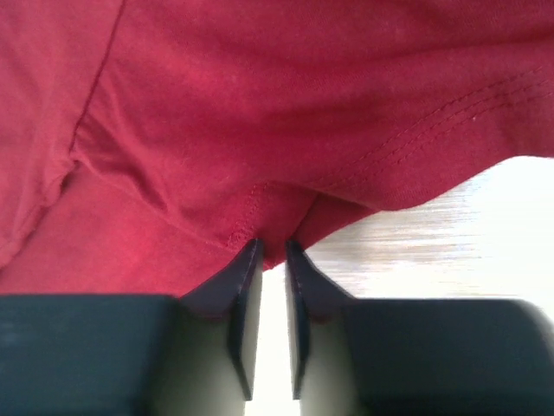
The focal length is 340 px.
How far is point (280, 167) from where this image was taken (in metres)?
0.132

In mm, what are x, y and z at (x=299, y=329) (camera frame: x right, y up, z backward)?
(4, -23, -63)

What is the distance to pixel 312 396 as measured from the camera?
68 mm

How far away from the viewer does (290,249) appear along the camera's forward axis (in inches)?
5.09

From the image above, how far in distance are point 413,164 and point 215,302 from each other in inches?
3.16

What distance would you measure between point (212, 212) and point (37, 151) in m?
0.112

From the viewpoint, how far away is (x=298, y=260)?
0.115m

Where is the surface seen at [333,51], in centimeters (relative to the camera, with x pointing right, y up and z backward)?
(1.9, 5.4, -11.7)

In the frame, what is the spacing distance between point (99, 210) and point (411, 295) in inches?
6.57

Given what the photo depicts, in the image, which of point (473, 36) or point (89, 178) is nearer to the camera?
point (473, 36)

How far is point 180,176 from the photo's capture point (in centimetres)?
15.0

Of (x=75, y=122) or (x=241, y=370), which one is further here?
(x=75, y=122)

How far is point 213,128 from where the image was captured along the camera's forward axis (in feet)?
0.468

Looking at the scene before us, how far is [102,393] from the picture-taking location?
0.097ft

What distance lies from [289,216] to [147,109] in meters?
0.080

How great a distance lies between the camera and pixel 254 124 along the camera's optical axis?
5.34 inches

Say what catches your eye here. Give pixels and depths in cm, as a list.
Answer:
- hem (443, 128): 11.1 cm

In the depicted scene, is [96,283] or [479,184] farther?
[96,283]
